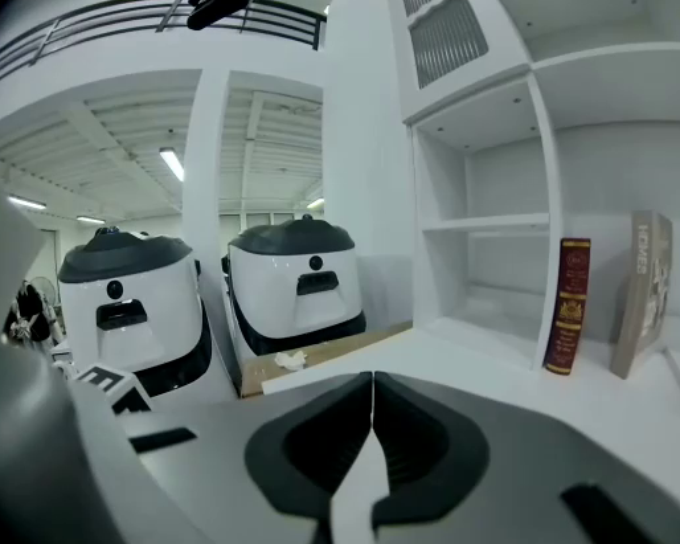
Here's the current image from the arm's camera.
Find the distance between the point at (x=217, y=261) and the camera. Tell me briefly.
Estimated at 129 centimeters.
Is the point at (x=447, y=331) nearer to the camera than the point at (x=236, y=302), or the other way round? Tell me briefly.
Going with the point at (x=447, y=331).
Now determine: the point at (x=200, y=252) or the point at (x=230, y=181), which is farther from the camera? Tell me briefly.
The more distant is the point at (x=230, y=181).
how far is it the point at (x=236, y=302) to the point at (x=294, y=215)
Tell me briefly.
About 530 centimeters apart.
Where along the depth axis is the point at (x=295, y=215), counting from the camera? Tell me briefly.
Roughly 571 centimeters from the viewpoint.
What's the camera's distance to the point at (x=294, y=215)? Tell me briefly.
Around 571 centimeters.
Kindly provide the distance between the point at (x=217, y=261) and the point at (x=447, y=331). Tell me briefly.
My estimate is 141 centimeters.
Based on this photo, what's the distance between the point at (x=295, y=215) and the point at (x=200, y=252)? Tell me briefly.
The distance is about 472 centimeters.
